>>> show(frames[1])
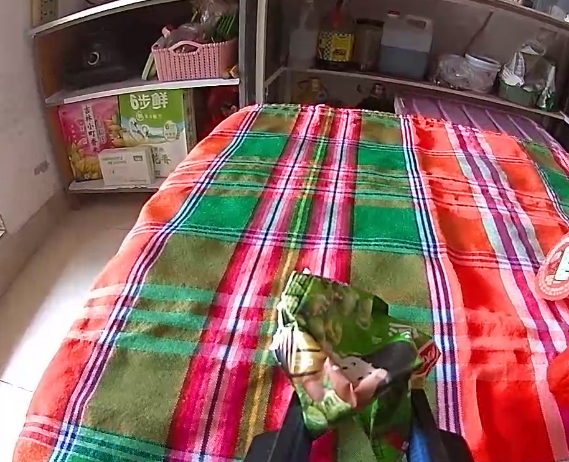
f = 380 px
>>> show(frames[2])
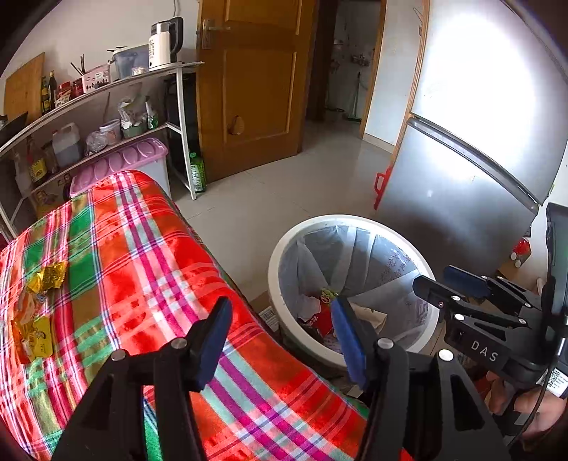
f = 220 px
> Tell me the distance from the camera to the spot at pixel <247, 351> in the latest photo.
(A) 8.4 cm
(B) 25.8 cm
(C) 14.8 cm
(C) 14.8 cm
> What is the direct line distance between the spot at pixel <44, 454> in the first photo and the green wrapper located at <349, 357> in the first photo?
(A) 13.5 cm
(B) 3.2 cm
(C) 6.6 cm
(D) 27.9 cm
(A) 13.5 cm
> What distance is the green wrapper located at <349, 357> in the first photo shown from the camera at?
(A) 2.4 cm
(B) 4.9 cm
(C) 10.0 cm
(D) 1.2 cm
(C) 10.0 cm
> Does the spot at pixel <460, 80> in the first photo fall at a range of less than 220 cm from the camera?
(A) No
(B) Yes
(B) Yes
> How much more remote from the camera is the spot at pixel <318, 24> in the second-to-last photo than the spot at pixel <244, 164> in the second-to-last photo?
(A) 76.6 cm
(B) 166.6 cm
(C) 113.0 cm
(A) 76.6 cm
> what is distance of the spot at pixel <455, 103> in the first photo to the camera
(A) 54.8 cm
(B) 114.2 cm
(B) 114.2 cm
